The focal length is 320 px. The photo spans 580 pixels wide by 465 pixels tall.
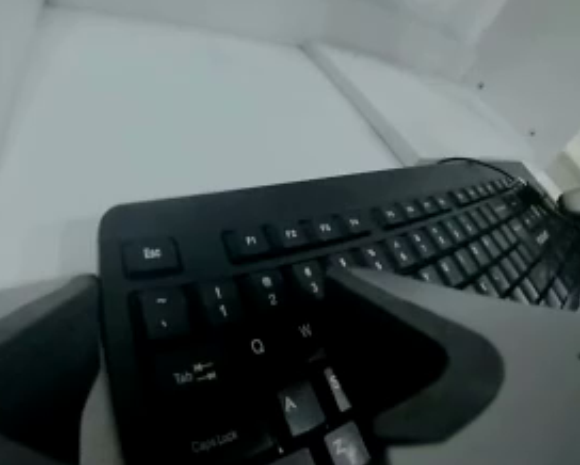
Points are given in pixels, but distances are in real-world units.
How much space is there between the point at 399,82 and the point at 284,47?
0.515 feet

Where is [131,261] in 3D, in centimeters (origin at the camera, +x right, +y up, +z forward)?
(-5.4, -1.3, 10.8)

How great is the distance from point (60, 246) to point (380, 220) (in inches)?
5.29

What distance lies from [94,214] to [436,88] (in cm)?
47.5

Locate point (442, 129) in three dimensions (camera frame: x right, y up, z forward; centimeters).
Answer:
(16.5, 9.9, 32.6)

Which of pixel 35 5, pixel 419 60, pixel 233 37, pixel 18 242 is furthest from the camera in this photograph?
pixel 419 60

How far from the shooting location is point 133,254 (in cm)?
10.9

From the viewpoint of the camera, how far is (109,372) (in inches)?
3.80

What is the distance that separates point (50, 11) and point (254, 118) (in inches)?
7.69

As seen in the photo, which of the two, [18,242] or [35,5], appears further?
[35,5]

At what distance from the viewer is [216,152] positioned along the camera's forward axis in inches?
7.04

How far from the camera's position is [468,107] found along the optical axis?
0.450 meters

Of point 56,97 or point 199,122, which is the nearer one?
point 56,97

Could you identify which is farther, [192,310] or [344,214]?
[344,214]

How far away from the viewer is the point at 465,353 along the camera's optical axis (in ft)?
0.235

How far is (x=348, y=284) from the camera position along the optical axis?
0.110 metres

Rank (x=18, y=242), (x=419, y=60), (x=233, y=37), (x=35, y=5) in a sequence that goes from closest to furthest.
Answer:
(x=18, y=242)
(x=35, y=5)
(x=233, y=37)
(x=419, y=60)

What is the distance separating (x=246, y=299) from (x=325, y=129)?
0.558 ft

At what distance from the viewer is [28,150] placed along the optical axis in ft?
0.381

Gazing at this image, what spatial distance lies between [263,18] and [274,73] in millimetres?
88

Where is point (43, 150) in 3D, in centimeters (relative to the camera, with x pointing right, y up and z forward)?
(-11.5, 3.1, 12.1)

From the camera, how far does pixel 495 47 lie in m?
0.486

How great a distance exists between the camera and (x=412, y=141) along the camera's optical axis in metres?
0.265
